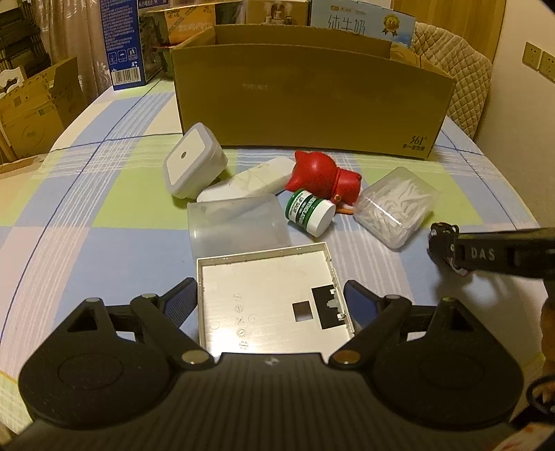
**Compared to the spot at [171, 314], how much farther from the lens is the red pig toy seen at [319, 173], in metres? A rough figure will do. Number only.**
0.11

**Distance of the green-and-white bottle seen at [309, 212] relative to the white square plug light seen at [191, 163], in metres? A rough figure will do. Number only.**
0.11

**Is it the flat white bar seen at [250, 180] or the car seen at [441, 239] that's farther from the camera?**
flat white bar

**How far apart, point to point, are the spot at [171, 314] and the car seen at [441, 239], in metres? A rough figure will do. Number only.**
0.21

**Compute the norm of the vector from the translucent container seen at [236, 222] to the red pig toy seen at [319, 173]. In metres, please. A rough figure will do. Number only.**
0.09

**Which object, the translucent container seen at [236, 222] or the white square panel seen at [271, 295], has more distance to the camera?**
translucent container

